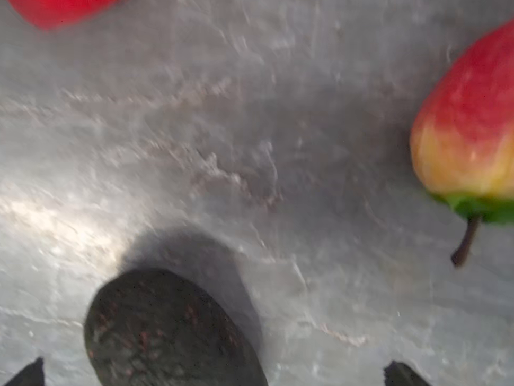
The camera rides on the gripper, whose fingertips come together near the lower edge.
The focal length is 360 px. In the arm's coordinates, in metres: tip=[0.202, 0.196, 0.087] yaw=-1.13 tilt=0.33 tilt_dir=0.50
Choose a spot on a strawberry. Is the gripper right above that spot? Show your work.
Strawberry: at (507, 133)
Spot straight below the gripper: (212, 270)
Offset right in the image ≈ 0.095 m
Offset up in the image ≈ 0.061 m
Image right, in the arm's axes = (cos(yaw), sin(yaw)) = (cos(-1.13), sin(-1.13)) = (0.427, -0.904)
Image up, in the arm's axes = (-sin(yaw), cos(yaw)) = (0.904, 0.427)
Move = offset right × image right + offset up × image up = 0.095 × (0.427, -0.904) + 0.061 × (0.904, 0.427) = (0.096, -0.060) m
Goal = tip + move = (0.202, 0.196) + (0.096, -0.060) = (0.298, 0.136) m
Length of the move = √(0.096² + (-0.060)²) = 0.113 m
Lined up (within 0.02 m)? 0.113 ≥ 0.02, so no
